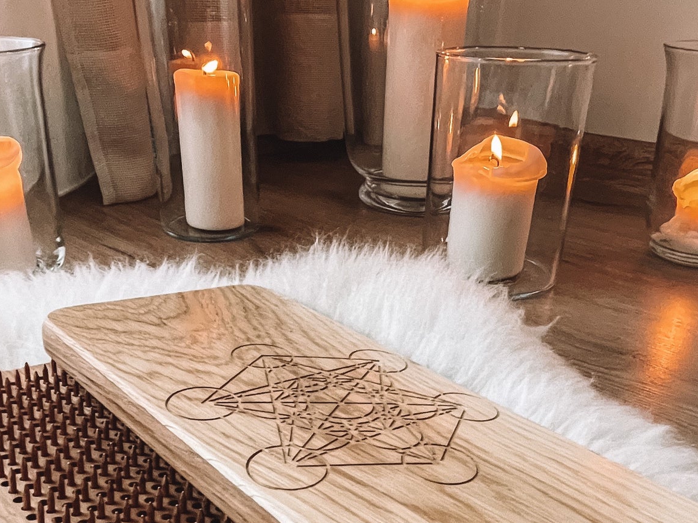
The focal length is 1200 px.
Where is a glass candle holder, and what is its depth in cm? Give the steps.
Position in the image: (506, 160)
Endpoints: (493, 280), (516, 48)
Span in pixels = sqrt((516 - 493)^2 + (280 - 48)^2) = 233 px
True span: about 17.6 cm
Distance = focal length * true span / span in pixels = 1200 * 17.6 / 233 = 90.6 cm
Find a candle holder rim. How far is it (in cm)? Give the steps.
Position in the image: (518, 54)
Endpoints: (437, 52), (597, 57)
Span in pixels = sqrt((597 - 437)^2 + (57 - 52)^2) = 160 px
True span: about 12.4 cm
Distance = focal length * true span / span in pixels = 1200 * 12.4 / 160 = 93.0 cm
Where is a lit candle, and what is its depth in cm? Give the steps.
Position in the image: (210, 147)
Endpoints: (204, 63), (216, 229)
Span in pixels = sqrt((216 - 204)^2 + (229 - 63)^2) = 166 px
True span: about 14.0 cm
Distance = focal length * true span / span in pixels = 1200 * 14.0 / 166 = 101.2 cm
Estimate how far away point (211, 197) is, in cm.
102.1
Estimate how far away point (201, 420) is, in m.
0.676
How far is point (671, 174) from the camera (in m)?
1.008
